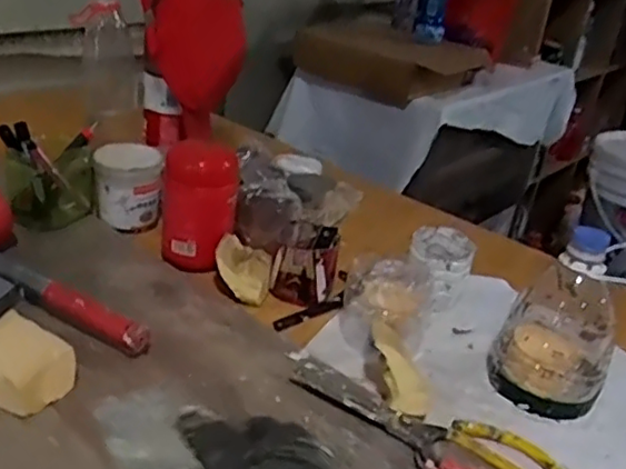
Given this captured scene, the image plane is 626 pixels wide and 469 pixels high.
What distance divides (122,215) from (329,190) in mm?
263

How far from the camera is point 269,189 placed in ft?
2.670

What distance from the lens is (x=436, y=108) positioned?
53.35 inches

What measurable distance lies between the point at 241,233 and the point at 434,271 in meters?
0.224

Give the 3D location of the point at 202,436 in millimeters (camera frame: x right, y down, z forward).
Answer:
(-82, 150, 508)

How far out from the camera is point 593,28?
2172 millimetres

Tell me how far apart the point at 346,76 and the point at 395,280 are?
0.835 metres

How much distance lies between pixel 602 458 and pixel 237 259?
40.6 centimetres

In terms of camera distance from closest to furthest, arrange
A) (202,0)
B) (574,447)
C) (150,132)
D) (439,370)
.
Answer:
(574,447), (439,370), (202,0), (150,132)

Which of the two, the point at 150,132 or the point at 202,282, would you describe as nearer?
the point at 202,282

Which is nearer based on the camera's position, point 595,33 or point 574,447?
point 574,447

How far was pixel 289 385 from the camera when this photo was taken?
24.10 inches

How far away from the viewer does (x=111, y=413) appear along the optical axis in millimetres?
522

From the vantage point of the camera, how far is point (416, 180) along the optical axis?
155.4 centimetres

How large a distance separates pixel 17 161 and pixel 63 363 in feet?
0.994

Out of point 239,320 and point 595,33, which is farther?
point 595,33

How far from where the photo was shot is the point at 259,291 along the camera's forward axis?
2.402 feet

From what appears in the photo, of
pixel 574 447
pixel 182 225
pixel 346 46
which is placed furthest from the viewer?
pixel 346 46

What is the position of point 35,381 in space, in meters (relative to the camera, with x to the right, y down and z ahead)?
(-0.222, 0.118, 0.542)

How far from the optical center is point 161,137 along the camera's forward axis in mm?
926

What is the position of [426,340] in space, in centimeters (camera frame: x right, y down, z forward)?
(11.6, 10.9, 71.5)

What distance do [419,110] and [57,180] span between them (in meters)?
0.799

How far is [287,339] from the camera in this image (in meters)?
0.681
